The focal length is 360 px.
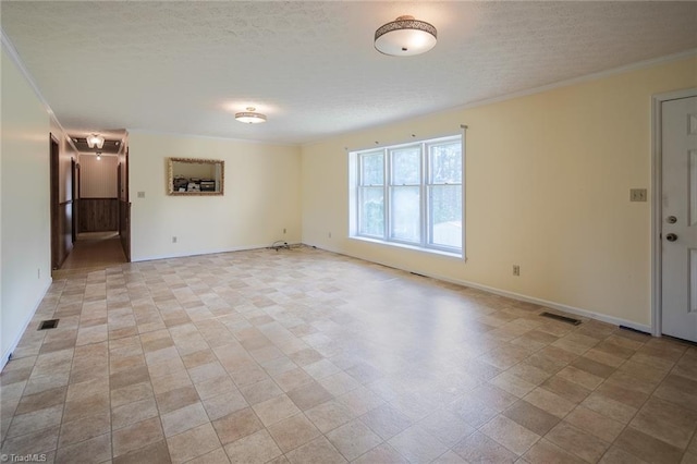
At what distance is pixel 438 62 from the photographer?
321 cm

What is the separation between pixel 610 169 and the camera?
136 inches

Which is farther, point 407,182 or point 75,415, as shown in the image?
point 407,182

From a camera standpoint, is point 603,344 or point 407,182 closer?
point 603,344

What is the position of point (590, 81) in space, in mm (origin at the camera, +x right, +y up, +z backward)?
(2389, 1487, -3529)

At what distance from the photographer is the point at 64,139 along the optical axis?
22.9 ft

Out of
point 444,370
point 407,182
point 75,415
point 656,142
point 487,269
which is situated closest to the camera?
point 75,415

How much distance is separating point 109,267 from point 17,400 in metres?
4.29

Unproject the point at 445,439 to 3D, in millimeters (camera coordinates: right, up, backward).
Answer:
(514, -1093, -1886)

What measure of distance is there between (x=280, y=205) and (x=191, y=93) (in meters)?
4.29

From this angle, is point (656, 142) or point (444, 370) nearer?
point (444, 370)

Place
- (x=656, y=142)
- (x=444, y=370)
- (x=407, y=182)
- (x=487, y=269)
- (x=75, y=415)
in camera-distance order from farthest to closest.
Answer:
1. (x=407, y=182)
2. (x=487, y=269)
3. (x=656, y=142)
4. (x=444, y=370)
5. (x=75, y=415)

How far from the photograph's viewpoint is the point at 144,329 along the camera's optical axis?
11.1ft

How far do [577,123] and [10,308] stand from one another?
5402 mm

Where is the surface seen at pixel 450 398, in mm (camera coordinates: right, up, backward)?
(646, -1053, -2270)

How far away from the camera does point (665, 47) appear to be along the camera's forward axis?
2.88m

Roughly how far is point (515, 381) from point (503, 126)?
3.04 metres

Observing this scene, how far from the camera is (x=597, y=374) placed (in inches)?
100

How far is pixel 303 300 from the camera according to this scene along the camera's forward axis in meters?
4.28

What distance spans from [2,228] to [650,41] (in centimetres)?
517

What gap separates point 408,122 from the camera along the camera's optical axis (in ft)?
18.3

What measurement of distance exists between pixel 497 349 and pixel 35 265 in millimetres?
4761

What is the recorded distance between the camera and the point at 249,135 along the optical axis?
7145mm
